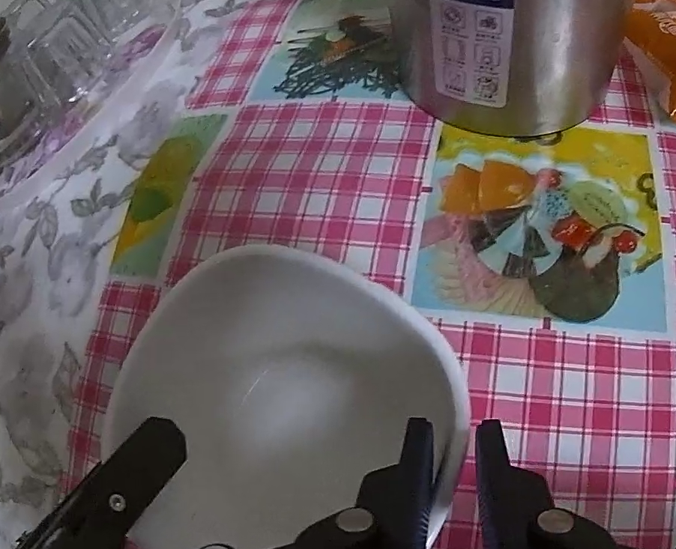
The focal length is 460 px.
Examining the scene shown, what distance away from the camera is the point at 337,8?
0.300 metres

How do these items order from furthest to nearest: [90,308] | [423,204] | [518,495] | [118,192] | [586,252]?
[118,192] → [90,308] → [423,204] → [586,252] → [518,495]

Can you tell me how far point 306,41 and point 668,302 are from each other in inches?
10.74

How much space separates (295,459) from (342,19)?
0.280 metres

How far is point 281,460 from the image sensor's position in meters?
0.164

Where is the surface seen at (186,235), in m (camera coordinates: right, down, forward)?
(-0.082, -0.021, 0.236)

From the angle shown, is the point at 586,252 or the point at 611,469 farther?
the point at 586,252

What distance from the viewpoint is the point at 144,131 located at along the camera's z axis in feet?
0.958

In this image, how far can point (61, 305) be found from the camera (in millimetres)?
248

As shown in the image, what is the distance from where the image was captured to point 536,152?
21.1cm

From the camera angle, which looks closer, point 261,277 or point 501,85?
point 261,277

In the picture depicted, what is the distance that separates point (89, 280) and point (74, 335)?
0.108ft

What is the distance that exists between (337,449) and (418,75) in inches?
7.08

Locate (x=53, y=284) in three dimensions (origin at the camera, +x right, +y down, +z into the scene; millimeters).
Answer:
(-186, 2, 257)

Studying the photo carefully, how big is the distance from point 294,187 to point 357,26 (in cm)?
14.0

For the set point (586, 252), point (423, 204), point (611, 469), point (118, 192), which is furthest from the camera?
point (118, 192)

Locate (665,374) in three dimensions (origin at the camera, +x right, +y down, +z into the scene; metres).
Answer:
(0.132, 0.040, 0.151)

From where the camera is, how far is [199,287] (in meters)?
0.150

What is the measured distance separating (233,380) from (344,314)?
54 millimetres

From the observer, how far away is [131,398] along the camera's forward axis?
141 mm

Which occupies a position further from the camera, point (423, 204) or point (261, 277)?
point (423, 204)

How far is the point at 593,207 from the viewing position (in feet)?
0.623

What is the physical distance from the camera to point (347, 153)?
23.4cm
